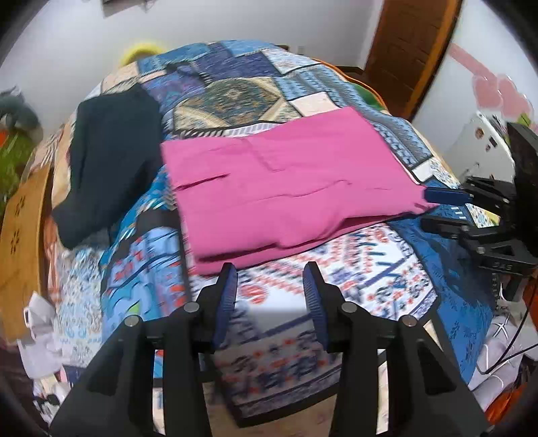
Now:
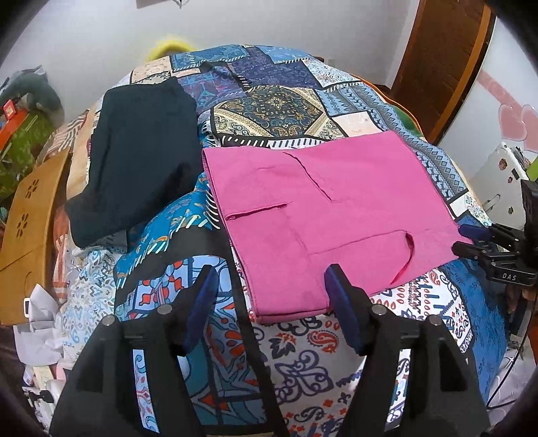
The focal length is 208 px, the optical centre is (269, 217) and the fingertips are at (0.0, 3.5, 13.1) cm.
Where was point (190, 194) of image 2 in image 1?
[151, 184]
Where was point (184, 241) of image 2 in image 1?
[144, 221]
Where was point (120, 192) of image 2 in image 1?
[98, 193]
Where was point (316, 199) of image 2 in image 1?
[260, 169]
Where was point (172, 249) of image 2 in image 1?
[137, 231]
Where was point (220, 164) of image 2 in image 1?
[173, 150]
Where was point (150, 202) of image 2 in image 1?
[123, 199]
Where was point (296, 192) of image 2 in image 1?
[241, 165]
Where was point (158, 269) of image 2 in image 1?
[126, 249]
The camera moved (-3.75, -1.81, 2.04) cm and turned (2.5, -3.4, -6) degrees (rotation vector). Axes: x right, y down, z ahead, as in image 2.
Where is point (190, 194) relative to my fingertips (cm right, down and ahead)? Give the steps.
Same point in image 1: (151, 184)
Lens distortion: too large to triangulate
Estimated depth ≈ 20.8 cm
Right of the camera ≈ -8.4 cm
Down from the camera ≈ -2.4 cm
Offset = (right, down, depth) - fingertips = (-8.4, -2.4, 20.8) - (0.0, 3.5, 13.1) = (-8.4, -5.9, 7.7) cm
Would closing now pinch that exact spot? no
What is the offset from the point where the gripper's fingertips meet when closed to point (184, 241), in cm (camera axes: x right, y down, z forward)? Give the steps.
Same point in image 1: (144, 221)
Lens distortion: too large to triangulate
Estimated depth ≈ 14.6 cm
Right of the camera ≈ -6.4 cm
Down from the camera ≈ 1.9 cm
Offset = (right, down, depth) - fingertips = (-6.4, 1.9, 14.6) - (0.0, 3.5, 13.1) = (-6.4, -1.6, 1.5) cm
Would closing now pinch that exact spot? no
